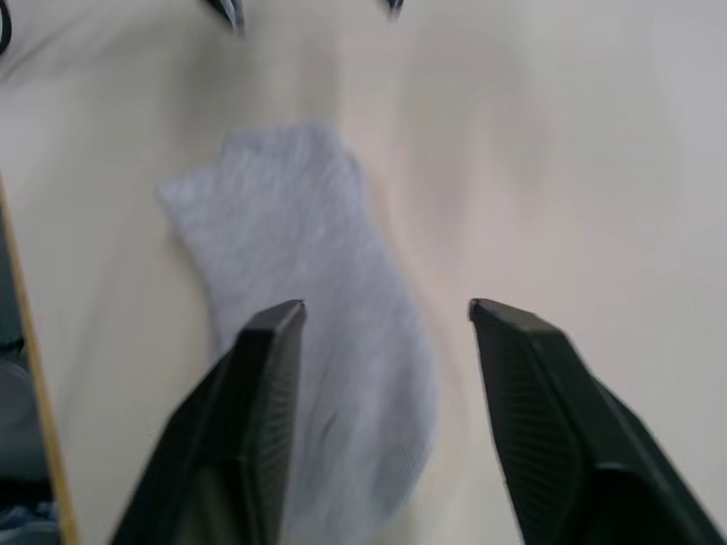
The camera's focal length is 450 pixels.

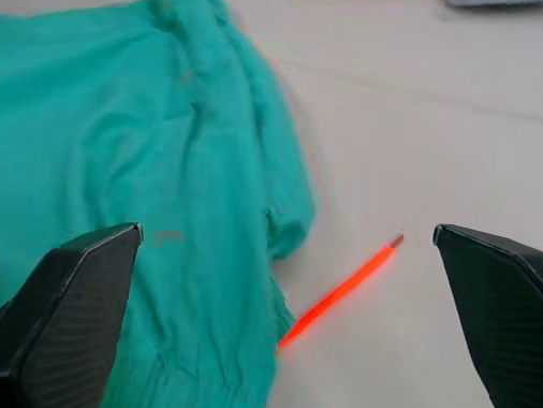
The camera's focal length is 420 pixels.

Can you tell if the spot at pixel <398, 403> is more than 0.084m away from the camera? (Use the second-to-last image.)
yep
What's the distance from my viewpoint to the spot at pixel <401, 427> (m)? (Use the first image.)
Looks like 0.153m.
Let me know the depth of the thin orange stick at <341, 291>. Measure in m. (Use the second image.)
0.198m or so.
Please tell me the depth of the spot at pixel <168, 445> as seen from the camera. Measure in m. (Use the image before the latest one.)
I'd estimate 0.063m.
